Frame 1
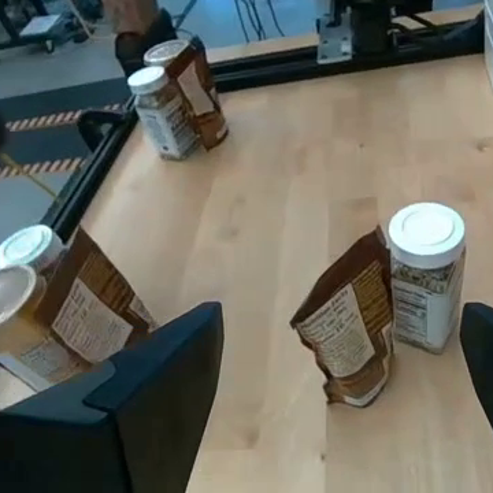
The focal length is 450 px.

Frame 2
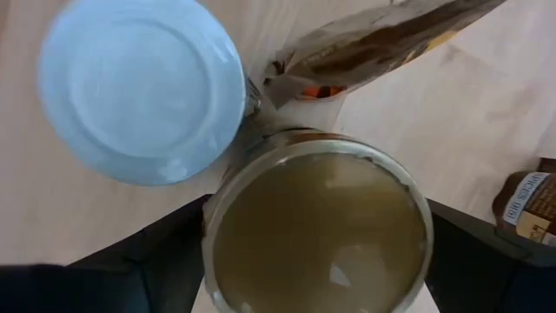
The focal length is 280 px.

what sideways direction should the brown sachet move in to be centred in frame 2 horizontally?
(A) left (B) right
A
